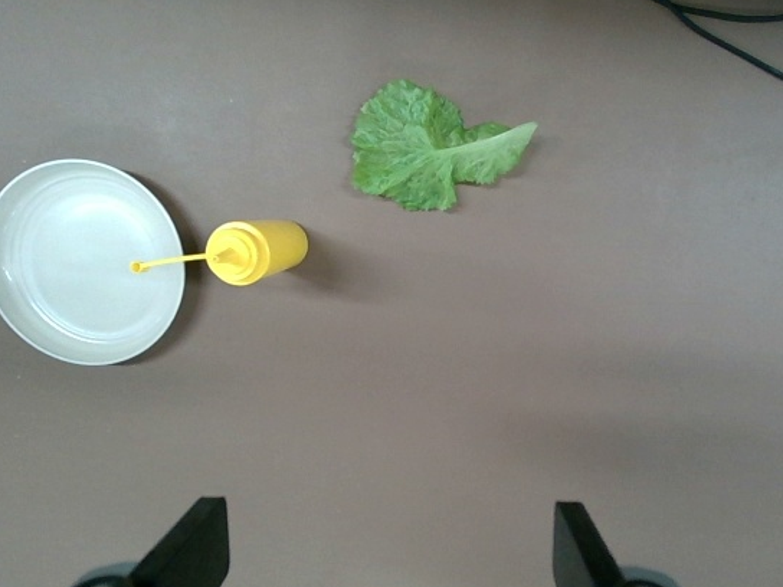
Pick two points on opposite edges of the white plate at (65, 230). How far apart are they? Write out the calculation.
True span ≈ 19.8 cm
Edges: (82, 160), (82, 363)
Apparent span = 363 - 160 = 203 px
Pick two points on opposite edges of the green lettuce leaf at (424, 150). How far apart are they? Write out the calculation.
True span ≈ 14.4 cm
Edges: (354, 127), (500, 176)
Apparent span = √((500 - 354)² + (176 - 127)²) = 154 px
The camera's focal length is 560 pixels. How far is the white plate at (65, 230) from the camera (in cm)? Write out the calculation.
Depth = focal length × true span / apparent span = 560 × 19.8 / 203 = 54.6 cm
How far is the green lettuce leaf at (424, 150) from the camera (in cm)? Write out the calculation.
Depth = focal length × true span / apparent span = 560 × 14.4 / 154 = 52.4 cm
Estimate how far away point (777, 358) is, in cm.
56.2
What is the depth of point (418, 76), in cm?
52.6
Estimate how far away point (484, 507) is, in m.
0.59
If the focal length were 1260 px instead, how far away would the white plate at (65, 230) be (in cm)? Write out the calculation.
Depth = focal length × true span / apparent span = 1260 × 19.8 / 203 = 122.9 cm
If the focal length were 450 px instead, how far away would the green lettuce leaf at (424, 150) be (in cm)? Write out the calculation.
Depth = focal length × true span / apparent span = 450 × 14.4 / 154 = 42.1 cm
